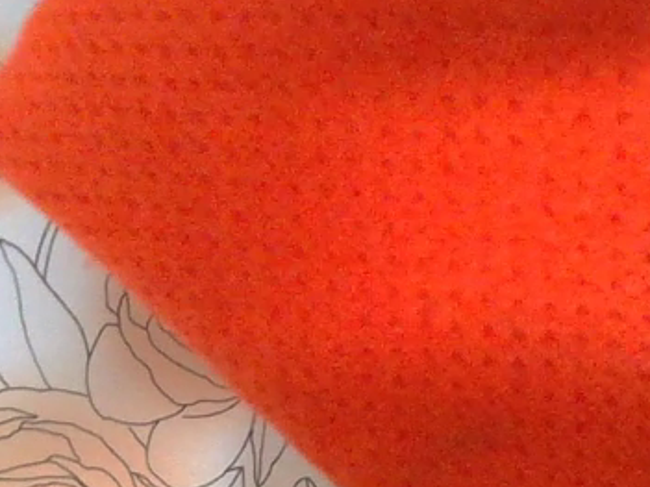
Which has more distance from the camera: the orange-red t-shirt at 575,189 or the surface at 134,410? the surface at 134,410
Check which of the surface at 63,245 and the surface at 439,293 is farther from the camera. the surface at 63,245
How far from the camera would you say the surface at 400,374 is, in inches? around 1.6 inches
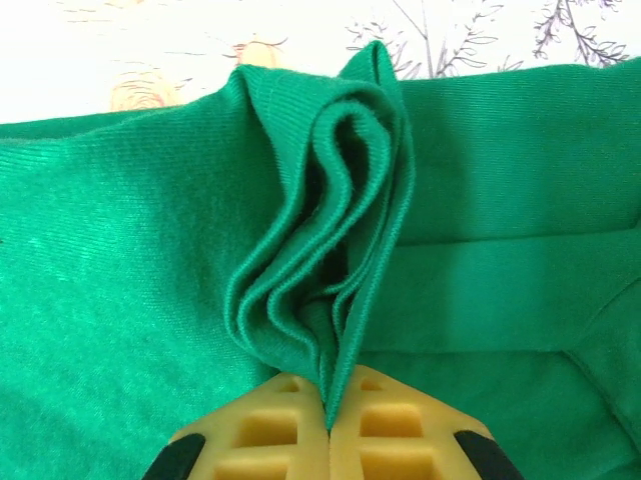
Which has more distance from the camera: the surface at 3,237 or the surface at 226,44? the surface at 226,44
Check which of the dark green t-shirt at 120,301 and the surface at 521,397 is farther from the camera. the surface at 521,397
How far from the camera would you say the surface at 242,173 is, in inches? around 3.0 inches
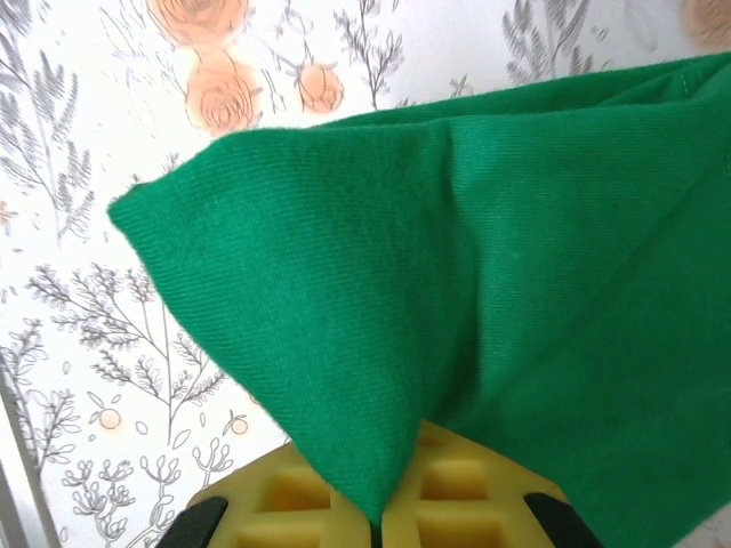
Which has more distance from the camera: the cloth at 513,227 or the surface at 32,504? the surface at 32,504
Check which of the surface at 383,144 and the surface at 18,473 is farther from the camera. the surface at 18,473
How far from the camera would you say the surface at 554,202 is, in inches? around 4.1 inches
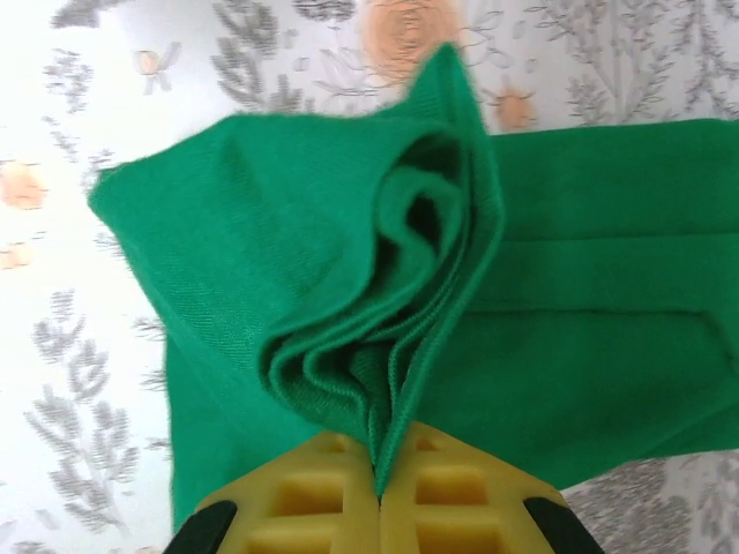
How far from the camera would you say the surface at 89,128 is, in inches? around 6.6 inches
